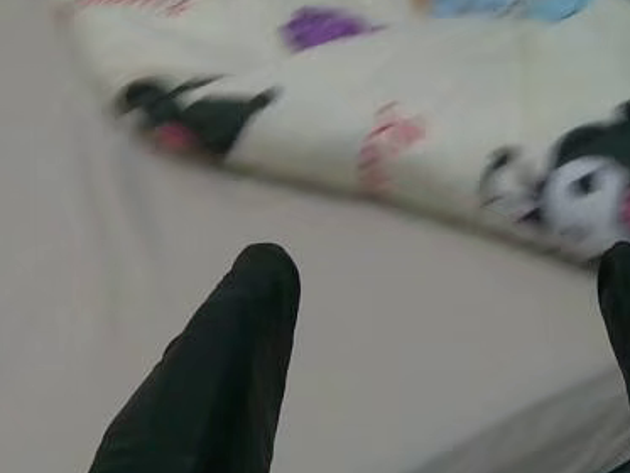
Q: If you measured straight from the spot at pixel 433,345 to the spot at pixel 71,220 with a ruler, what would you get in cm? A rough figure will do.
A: 35 cm
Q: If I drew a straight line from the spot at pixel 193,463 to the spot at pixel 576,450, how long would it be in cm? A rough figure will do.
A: 56 cm
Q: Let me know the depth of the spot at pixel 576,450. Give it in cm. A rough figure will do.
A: 55 cm
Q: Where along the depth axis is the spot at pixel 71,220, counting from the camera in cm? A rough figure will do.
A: 66 cm
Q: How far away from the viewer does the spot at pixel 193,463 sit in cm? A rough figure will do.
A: 7 cm
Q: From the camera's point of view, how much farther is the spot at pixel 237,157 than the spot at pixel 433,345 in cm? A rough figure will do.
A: 11 cm
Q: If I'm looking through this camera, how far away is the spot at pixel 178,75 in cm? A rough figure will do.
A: 72 cm
